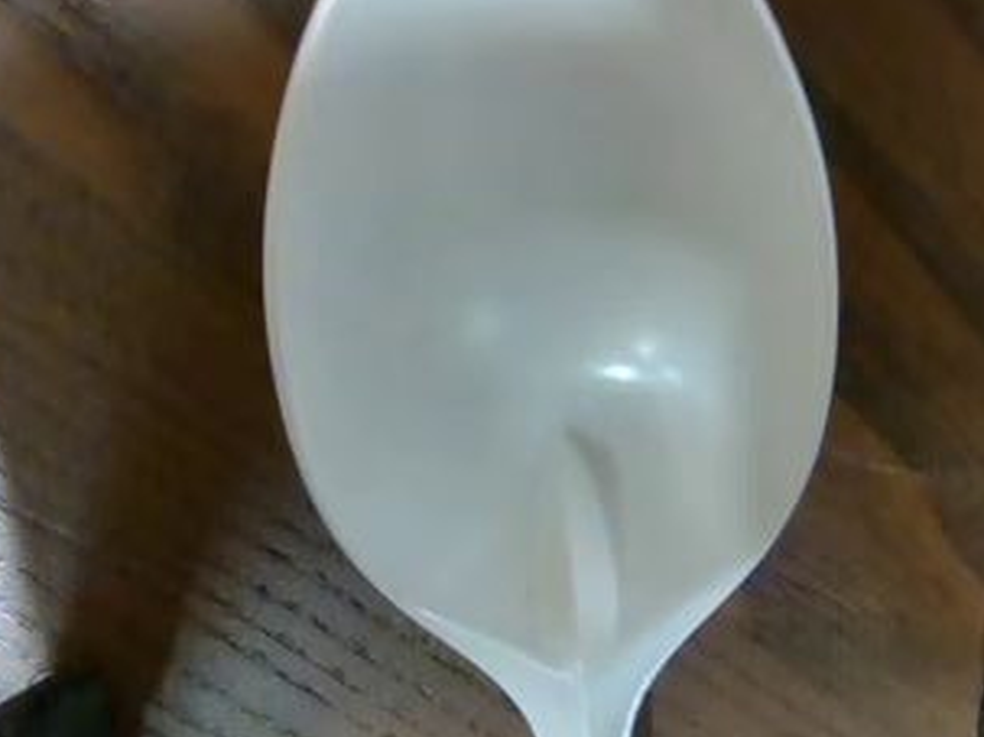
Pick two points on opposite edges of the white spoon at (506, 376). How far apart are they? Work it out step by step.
True size ≈ 4.1 cm
Opposite edges: (277, 376), (829, 376)
Apparent size = 829 − 277 = 552 px
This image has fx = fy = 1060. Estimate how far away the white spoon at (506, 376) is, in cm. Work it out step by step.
Depth = focal length × true size / apparent size = 1060 × 4.1 / 552 = 7.9 cm
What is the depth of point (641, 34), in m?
0.070
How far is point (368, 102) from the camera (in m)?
0.070
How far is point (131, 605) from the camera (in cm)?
9.0
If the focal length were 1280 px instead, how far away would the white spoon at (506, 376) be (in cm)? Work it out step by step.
Depth = focal length × true size / apparent size = 1280 × 4.1 / 552 = 9.5 cm
